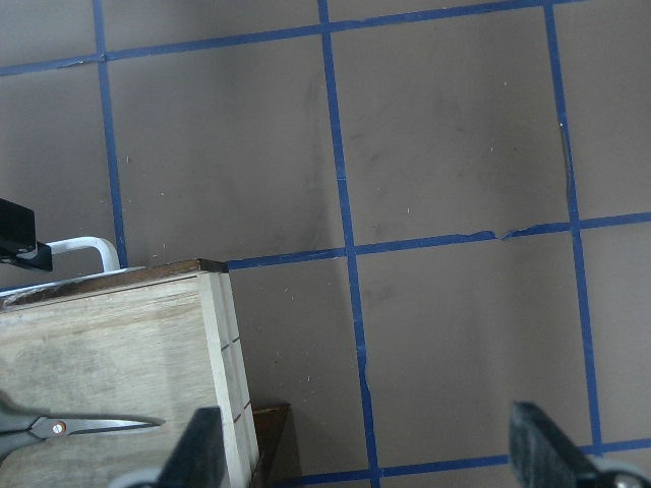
1. Guess how far the blades located at (61,424) is from the lens.
37.0 cm
2. distance from camera to the spot at pixel (212,454)?
13.3 cm
3. Calculate the distance from the blades located at (61,424) to the spot at pixel (46,86).
35.0 cm
4. I want to know how far the spot at pixel (369,276) is from the camera.
49.8 cm
5. Compare the depth of the spot at pixel (311,259) and the spot at pixel (54,311). Which is farther?
the spot at pixel (311,259)
6. Distance of the spot at pixel (8,163) from the lens?
50.4 cm
7. What's the spatial distance between the spot at pixel (311,259) and the spot at pixel (212,454)?
36.9 cm
8. How far from the camera would you say the spot at pixel (379,332) is?
49.8 cm
